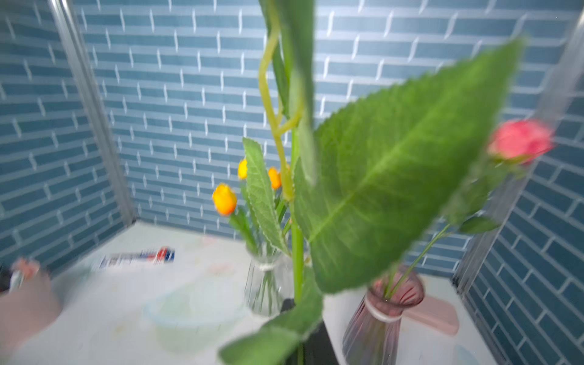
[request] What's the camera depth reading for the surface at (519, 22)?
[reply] Looks like 415 mm.
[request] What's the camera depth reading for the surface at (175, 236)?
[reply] Looks like 749 mm.
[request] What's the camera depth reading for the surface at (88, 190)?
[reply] Looks like 675 mm.
